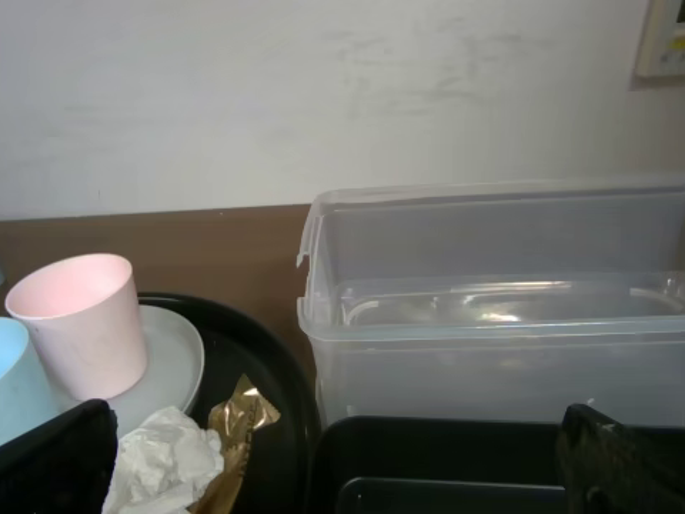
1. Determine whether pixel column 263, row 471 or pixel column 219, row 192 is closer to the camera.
Pixel column 263, row 471.
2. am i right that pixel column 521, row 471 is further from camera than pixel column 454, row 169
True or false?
False.
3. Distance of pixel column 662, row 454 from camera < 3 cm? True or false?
False.
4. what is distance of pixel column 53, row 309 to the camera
About 31.2 cm.
